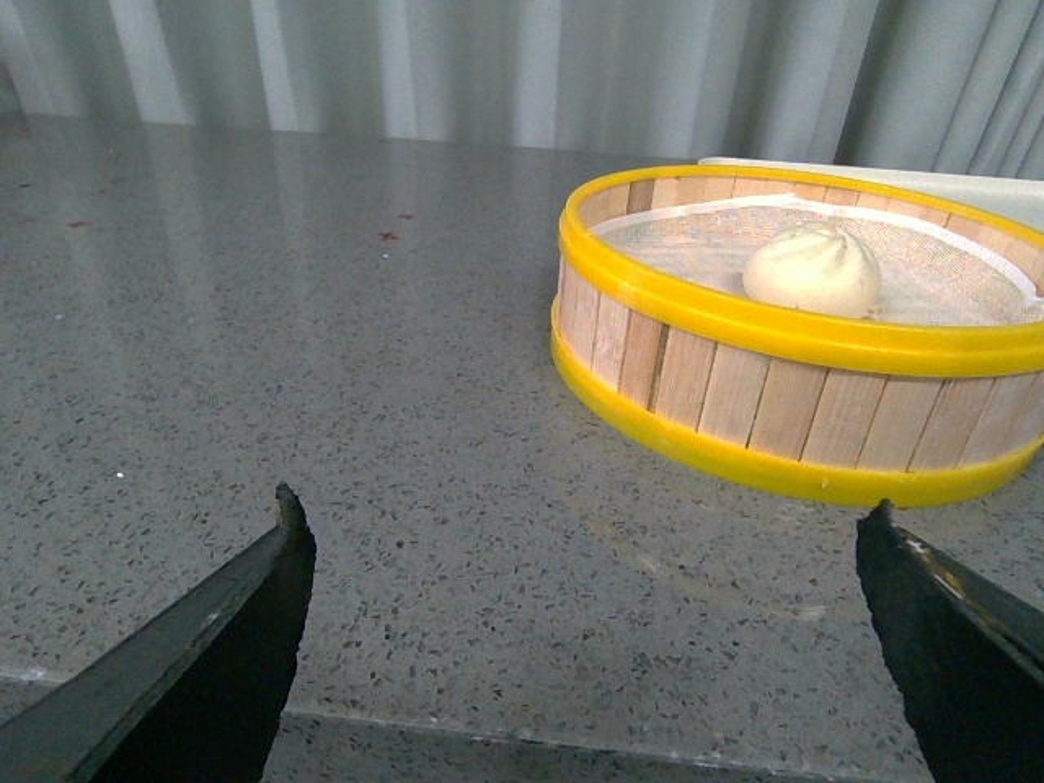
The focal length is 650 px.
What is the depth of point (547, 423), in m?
0.26
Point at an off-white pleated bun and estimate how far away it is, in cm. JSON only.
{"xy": [814, 269], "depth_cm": 27.4}
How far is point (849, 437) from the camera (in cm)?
21.3
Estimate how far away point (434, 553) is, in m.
0.20
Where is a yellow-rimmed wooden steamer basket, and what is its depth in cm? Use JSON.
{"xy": [767, 393], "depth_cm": 21.4}
